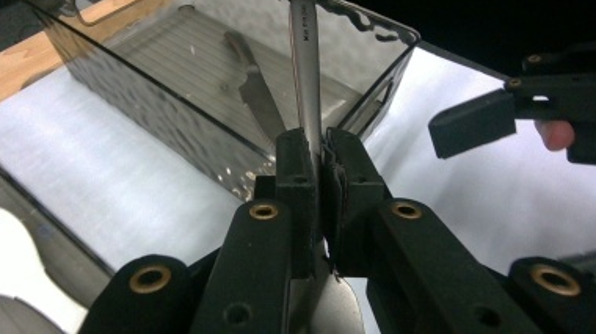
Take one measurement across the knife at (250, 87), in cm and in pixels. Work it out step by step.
True span ≈ 2.3 cm
Endpoints: (240, 92), (263, 82)
Span in the image = √((263 - 240)² + (92 - 82)²) = 25 px
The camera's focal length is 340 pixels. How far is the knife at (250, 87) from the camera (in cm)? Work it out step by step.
Depth = focal length · true span / span in the image = 340 · 2.3 / 25 = 31.3 cm
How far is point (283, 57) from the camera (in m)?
0.338
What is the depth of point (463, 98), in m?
0.311
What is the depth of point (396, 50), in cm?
26.2
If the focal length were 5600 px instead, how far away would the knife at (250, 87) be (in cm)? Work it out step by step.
Depth = focal length · true span / span in the image = 5600 · 2.3 / 25 = 515.2 cm
